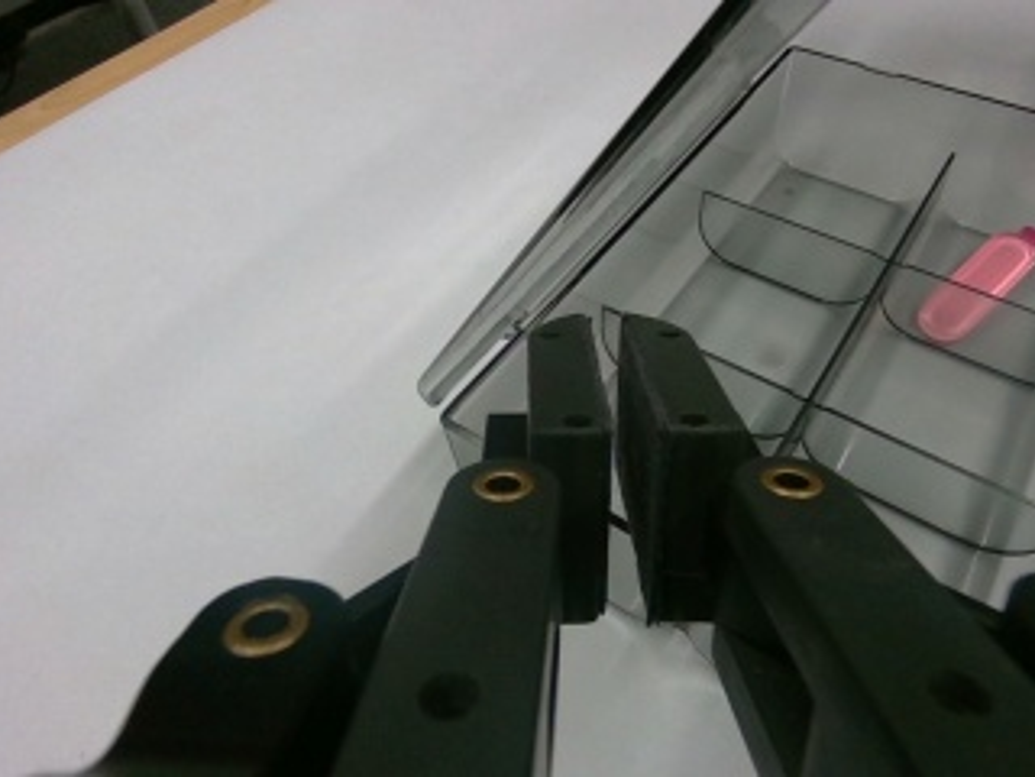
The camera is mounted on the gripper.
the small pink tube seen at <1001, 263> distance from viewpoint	213mm
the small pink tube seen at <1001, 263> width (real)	15mm
